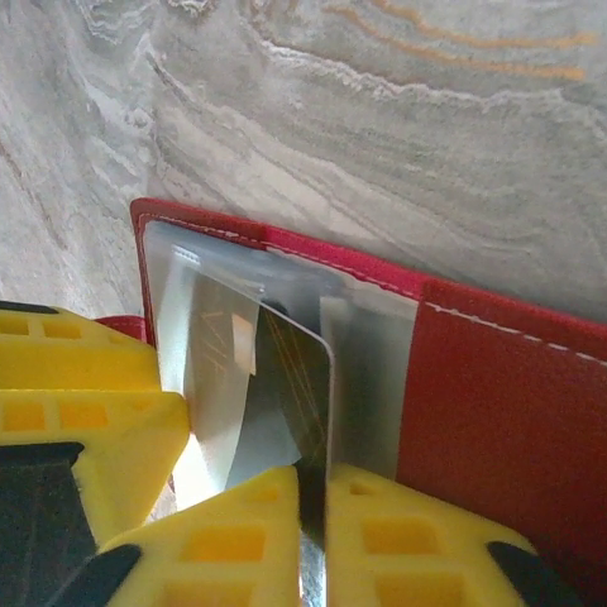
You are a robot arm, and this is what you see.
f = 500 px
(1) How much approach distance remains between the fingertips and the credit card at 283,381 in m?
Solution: Approximately 0.011 m
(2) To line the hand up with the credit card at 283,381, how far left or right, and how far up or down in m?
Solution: Left by 0.006 m; up by 0.017 m
